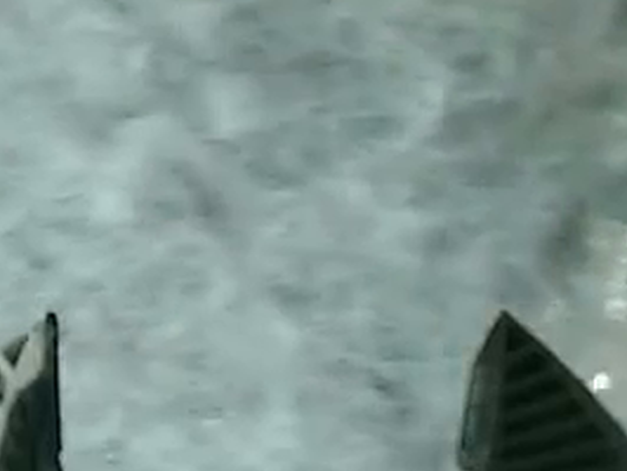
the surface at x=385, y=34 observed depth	185 millimeters
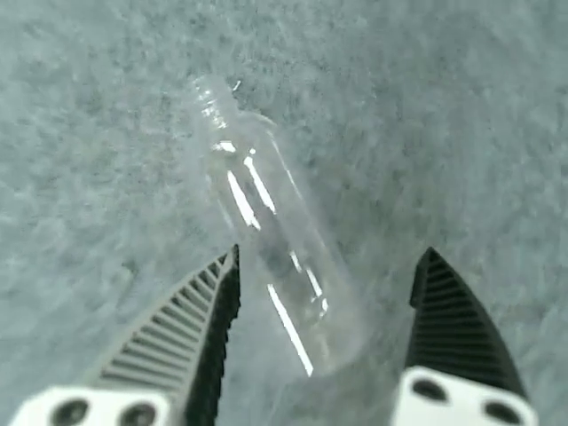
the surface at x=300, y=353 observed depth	168 millimeters
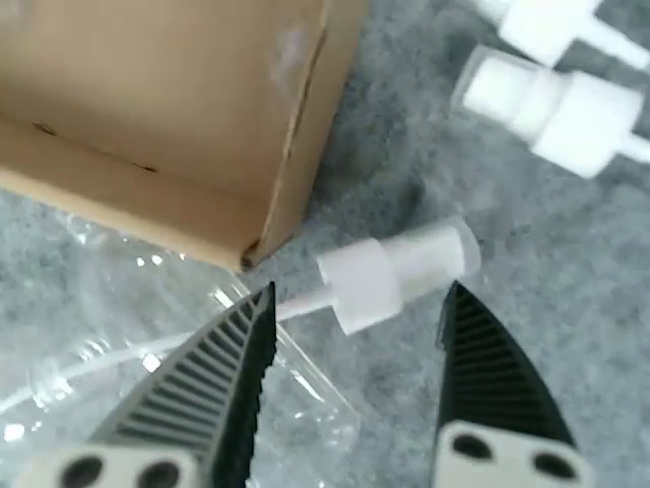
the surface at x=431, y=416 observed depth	151 millimeters
